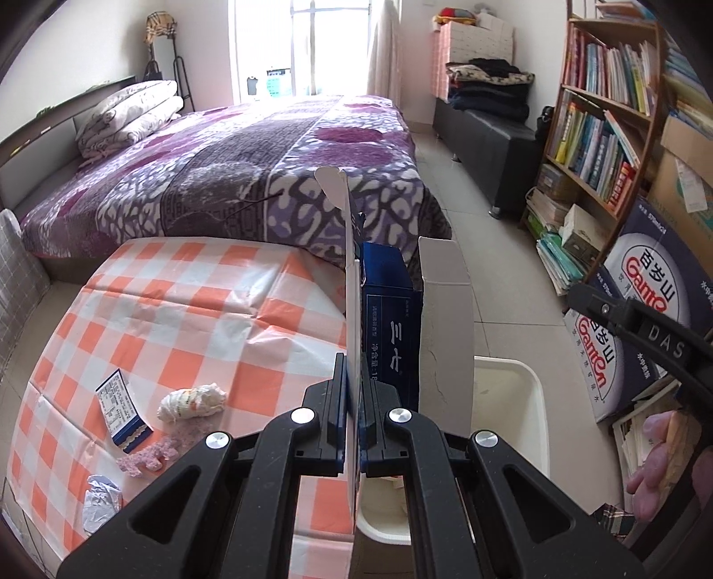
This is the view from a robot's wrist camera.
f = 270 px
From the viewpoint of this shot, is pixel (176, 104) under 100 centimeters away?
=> Nope
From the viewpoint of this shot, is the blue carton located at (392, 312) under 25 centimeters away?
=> Yep
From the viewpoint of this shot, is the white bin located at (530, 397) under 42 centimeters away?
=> Yep
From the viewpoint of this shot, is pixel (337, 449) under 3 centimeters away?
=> Nope
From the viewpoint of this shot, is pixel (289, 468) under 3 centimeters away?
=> Nope
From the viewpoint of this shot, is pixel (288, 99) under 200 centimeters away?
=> Yep
